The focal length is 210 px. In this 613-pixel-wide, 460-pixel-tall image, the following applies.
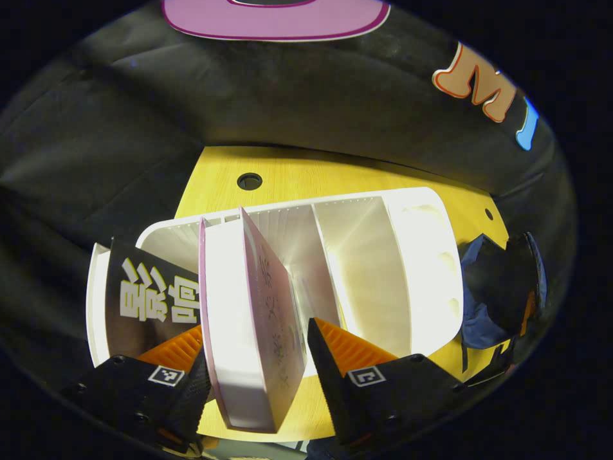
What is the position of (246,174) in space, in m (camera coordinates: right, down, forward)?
(-0.147, -0.161, 0.481)

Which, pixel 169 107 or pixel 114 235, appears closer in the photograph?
pixel 169 107

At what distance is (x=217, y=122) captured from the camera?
1.218 feet

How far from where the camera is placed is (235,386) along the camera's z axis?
0.072m

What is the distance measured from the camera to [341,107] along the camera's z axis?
12.67 inches

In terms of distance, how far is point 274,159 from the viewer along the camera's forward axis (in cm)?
51.0

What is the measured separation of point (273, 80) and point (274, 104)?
0.218ft

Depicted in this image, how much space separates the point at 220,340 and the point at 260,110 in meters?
0.424

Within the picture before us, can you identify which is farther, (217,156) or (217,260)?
(217,156)

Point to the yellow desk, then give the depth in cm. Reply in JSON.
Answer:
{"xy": [306, 175], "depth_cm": 49.8}

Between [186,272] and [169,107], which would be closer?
[186,272]

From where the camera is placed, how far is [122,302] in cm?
7.9

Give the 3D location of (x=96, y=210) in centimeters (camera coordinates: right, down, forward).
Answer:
(-50.6, -6.1, 30.4)

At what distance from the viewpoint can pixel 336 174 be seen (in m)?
0.508

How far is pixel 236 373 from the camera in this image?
7.5cm

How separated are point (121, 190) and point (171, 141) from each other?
0.197 m

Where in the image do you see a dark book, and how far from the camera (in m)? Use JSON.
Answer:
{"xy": [148, 300], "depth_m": 0.103}

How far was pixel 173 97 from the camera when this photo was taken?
0.864 feet

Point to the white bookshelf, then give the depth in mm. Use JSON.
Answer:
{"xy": [370, 268], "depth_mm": 273}

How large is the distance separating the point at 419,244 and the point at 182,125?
0.538m

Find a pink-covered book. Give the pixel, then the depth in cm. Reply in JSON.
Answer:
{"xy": [251, 320], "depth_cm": 8.7}
